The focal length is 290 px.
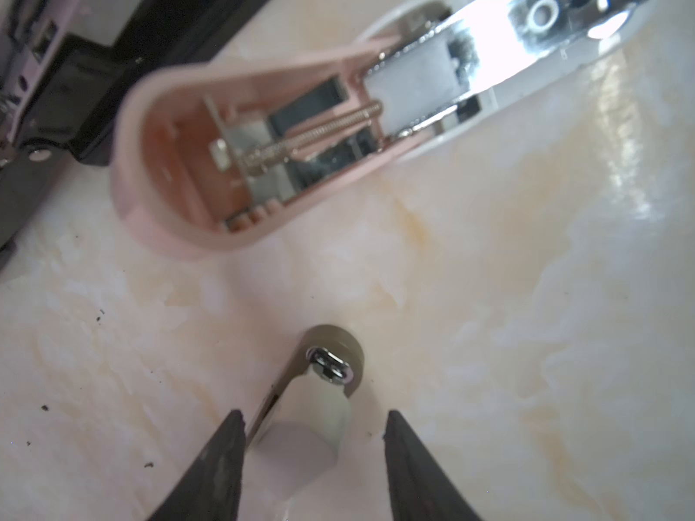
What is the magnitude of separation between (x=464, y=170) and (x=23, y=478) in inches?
15.19

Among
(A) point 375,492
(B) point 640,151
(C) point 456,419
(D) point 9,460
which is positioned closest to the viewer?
(B) point 640,151

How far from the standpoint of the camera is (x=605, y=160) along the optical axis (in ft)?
0.280

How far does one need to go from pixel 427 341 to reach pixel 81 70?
0.440 ft

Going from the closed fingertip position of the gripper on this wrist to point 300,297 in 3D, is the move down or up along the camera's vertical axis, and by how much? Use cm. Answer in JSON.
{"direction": "up", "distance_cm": 3.7}

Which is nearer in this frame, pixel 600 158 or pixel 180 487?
pixel 180 487

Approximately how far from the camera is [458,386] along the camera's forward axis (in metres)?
0.116

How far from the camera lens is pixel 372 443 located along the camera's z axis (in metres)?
0.132

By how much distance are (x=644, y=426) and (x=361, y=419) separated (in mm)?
95

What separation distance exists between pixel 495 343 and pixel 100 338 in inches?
7.31

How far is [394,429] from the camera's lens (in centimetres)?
8.6

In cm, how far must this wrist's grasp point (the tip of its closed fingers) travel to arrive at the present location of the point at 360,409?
3.9

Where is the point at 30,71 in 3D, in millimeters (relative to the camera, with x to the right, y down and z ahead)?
(-88, -49, 70)

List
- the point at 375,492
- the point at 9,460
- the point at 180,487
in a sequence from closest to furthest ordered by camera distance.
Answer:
1. the point at 180,487
2. the point at 375,492
3. the point at 9,460

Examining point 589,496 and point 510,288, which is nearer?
point 510,288

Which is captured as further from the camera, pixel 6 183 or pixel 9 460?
pixel 9 460

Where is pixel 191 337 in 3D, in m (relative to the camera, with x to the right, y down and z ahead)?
(-0.074, 0.034, 0.130)

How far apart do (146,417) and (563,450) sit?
199 mm

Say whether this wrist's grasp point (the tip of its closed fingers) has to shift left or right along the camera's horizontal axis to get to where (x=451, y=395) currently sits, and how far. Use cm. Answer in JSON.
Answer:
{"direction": "right", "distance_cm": 5.1}

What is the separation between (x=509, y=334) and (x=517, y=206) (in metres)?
0.041

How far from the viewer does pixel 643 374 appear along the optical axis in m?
0.103

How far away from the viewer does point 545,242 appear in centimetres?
9.4

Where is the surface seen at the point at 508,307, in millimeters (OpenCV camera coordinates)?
(52, 14, 103)

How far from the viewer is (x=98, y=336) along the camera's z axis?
0.460 ft

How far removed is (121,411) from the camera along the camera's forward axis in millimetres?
158

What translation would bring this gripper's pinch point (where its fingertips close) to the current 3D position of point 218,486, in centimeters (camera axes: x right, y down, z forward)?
(-1.8, 0.0, -2.7)

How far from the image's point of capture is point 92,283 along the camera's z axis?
0.129 meters
